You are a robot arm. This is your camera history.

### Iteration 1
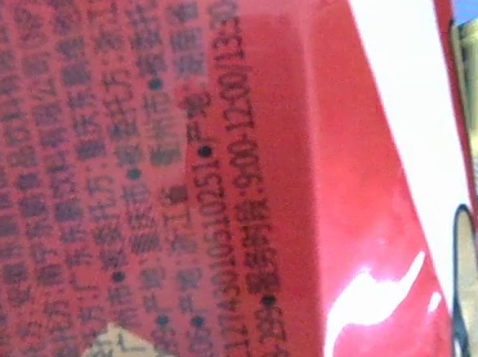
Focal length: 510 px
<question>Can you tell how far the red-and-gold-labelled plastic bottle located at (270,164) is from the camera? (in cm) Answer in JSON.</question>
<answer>{"result_cm": 4.9}</answer>

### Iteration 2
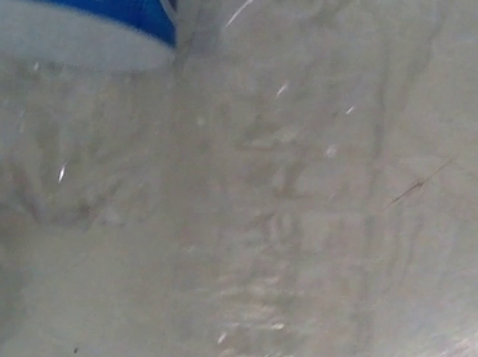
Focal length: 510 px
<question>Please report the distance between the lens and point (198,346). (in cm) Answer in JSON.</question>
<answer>{"result_cm": 16.8}</answer>

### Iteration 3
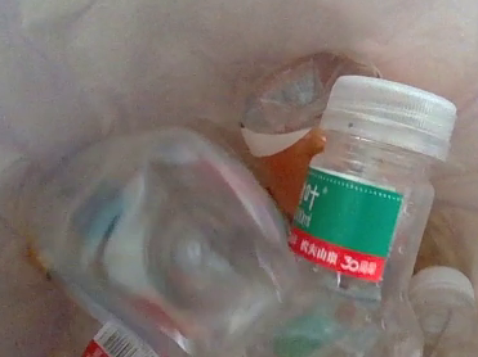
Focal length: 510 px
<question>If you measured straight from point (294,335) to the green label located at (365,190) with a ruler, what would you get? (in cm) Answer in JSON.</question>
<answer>{"result_cm": 4.8}</answer>
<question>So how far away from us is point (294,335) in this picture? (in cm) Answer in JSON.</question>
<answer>{"result_cm": 14.6}</answer>

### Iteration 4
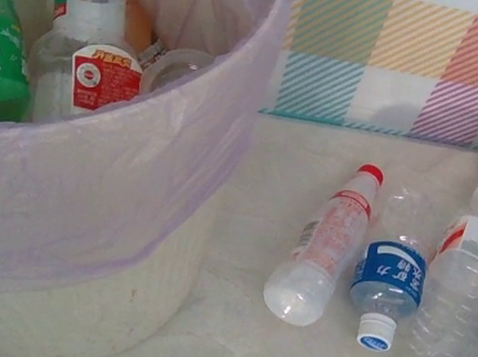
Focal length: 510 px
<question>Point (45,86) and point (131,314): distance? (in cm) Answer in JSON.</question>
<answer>{"result_cm": 15.4}</answer>
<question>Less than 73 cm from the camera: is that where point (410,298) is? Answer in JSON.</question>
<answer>{"result": true}</answer>
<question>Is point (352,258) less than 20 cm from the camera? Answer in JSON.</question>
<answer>{"result": false}</answer>
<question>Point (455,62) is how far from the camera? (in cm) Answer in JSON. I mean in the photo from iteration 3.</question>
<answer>{"result_cm": 18.2}</answer>
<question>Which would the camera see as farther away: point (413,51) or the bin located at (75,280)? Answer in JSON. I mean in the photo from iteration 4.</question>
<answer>{"result": "point (413,51)"}</answer>
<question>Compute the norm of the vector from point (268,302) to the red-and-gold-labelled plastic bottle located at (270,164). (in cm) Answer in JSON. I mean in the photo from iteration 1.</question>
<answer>{"result_cm": 1.4}</answer>
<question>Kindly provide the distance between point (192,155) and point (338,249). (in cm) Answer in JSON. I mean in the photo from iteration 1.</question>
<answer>{"result_cm": 1.7}</answer>
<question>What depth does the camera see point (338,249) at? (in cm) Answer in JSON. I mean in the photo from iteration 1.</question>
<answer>{"result_cm": 5.0}</answer>
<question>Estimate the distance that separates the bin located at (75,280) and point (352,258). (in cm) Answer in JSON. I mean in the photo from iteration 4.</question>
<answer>{"result_cm": 28.8}</answer>
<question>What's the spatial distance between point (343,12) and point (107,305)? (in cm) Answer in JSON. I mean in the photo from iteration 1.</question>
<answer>{"result_cm": 3.8}</answer>
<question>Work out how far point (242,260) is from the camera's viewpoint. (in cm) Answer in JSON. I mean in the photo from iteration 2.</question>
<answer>{"result_cm": 16.7}</answer>
